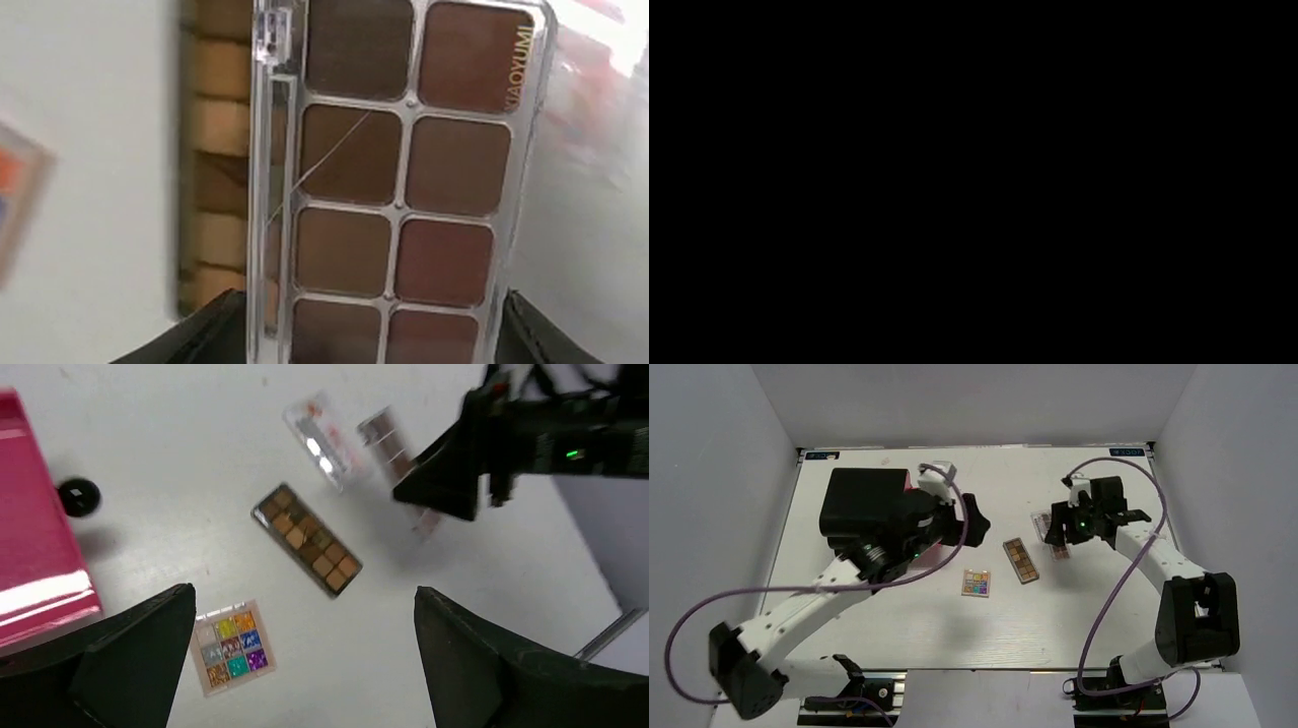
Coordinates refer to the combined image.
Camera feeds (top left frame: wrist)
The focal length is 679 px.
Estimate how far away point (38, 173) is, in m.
0.275
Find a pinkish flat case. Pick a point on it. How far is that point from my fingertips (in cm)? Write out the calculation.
Where the fingertips would meet: at (374, 306), depth ≈ 14.9 cm
Pinkish flat case: at (387, 256), depth ≈ 13.4 cm
Forward = object depth − fingertip depth = 13.4 − 14.9 = -1.5 cm
Right of the fingertips ≈ 0.3 cm
Down from the fingertips ≈ -1.2 cm
Straight-line distance = √(forward² + right² + down²) = √((-1.5)² + 0.3² + (-1.2)²) = 1.9 cm
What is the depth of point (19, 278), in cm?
28.7
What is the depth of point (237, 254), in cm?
25.3
